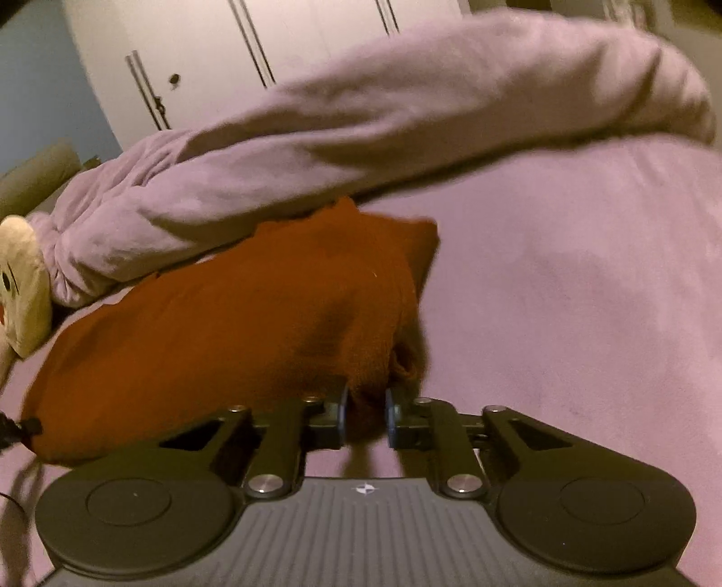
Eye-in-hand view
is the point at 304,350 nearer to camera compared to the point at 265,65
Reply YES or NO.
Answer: YES
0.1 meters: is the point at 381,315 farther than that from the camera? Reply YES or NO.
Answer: YES
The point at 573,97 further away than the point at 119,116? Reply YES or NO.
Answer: NO
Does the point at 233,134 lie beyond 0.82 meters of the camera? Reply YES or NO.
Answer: NO
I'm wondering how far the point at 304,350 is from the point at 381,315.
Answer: roughly 0.038 meters
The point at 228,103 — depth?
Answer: roughly 1.744 meters
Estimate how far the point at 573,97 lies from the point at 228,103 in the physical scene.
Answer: roughly 2.120 meters
